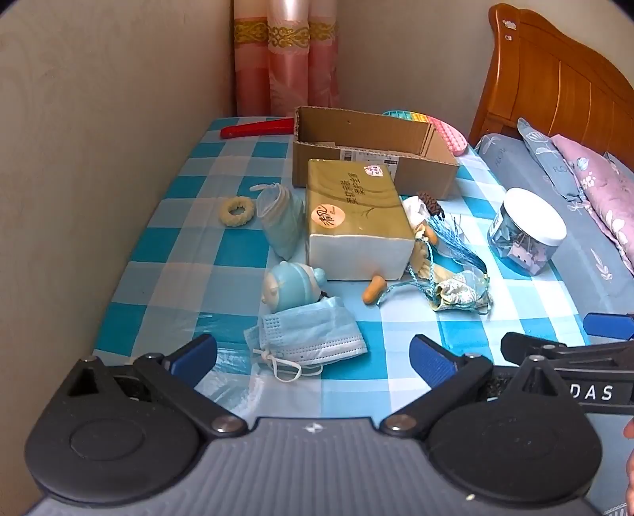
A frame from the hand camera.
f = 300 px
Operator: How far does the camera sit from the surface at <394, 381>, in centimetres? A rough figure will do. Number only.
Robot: 22
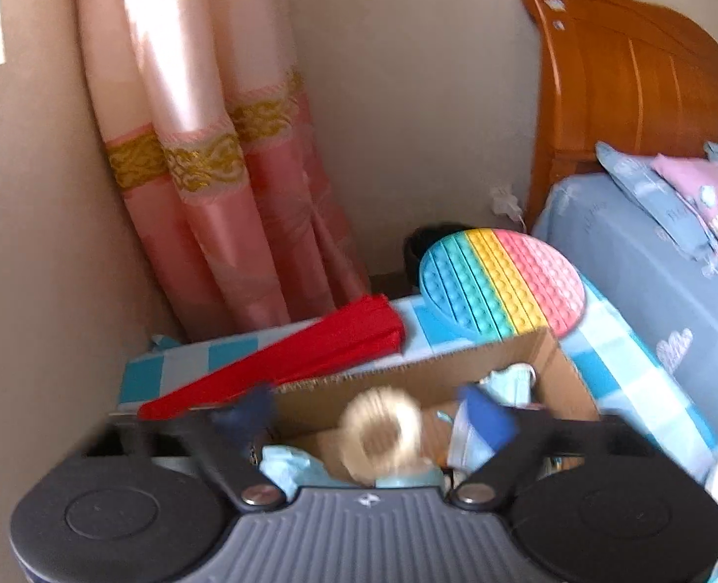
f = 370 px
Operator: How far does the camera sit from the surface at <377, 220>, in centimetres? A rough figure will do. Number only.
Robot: 110
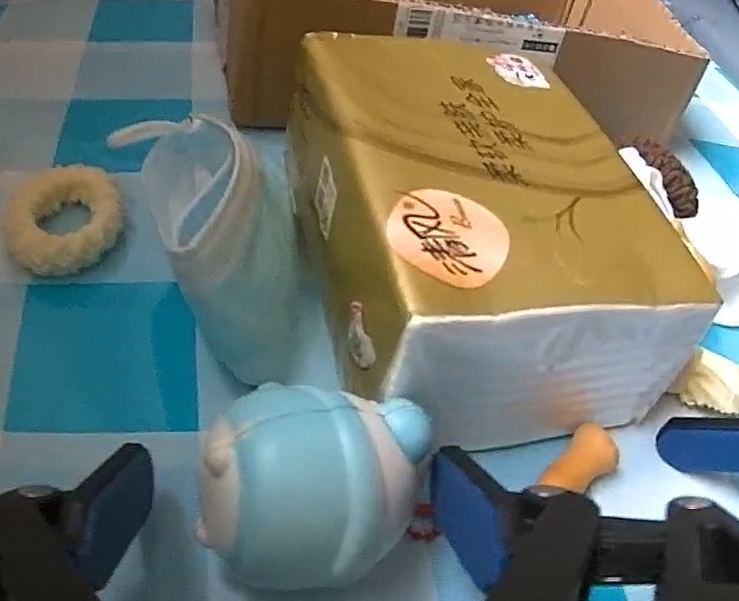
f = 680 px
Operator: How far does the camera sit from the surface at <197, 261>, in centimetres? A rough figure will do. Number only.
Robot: 16
